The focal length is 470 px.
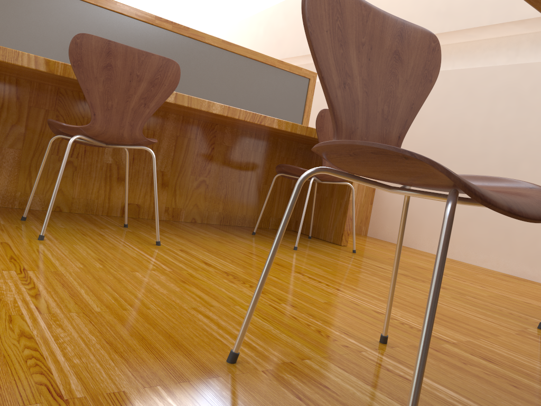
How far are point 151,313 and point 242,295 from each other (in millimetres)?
316

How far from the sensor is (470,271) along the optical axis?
8.24 feet

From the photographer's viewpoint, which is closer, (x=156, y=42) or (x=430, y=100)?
(x=156, y=42)

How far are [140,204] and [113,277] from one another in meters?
1.21

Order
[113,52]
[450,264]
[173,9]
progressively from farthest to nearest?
1. [173,9]
2. [450,264]
3. [113,52]

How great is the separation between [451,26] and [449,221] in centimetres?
297

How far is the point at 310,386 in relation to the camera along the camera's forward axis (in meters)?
0.78

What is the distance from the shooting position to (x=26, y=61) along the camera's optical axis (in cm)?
162

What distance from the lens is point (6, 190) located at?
6.68 feet

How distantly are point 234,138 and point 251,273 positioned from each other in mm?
1264

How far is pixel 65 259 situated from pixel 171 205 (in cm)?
118

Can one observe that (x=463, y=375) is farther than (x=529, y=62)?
No

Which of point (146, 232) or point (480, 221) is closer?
point (146, 232)

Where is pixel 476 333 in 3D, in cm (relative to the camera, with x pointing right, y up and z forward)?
(56, -36, 128)

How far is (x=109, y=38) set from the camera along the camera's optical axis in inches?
88.1

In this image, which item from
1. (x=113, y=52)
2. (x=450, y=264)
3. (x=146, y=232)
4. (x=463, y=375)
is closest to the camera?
(x=463, y=375)

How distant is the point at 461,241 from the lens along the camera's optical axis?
9.53 feet

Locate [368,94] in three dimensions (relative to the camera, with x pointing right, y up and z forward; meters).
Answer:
(0.19, 0.21, 0.89)

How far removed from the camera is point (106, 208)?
7.55 ft

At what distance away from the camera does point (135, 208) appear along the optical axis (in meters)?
2.39

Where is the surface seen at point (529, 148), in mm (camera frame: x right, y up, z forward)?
(1457, 307, 2633)

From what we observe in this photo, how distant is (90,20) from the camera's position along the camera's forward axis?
2.18 metres

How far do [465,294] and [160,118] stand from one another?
164cm
